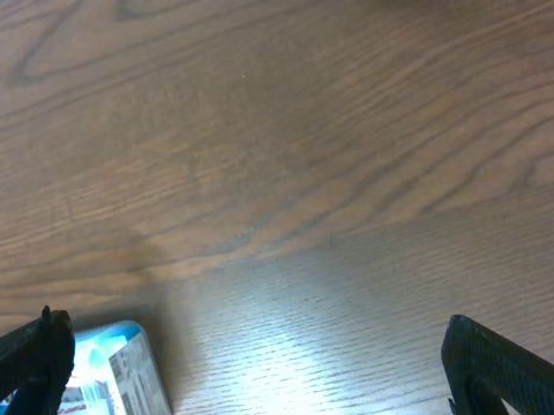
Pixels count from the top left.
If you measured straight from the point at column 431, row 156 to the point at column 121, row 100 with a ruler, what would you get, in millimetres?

279 millimetres.

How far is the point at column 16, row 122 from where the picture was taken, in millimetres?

372 millimetres.

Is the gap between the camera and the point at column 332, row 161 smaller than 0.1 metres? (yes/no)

No.

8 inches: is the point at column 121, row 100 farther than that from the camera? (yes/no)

Yes.

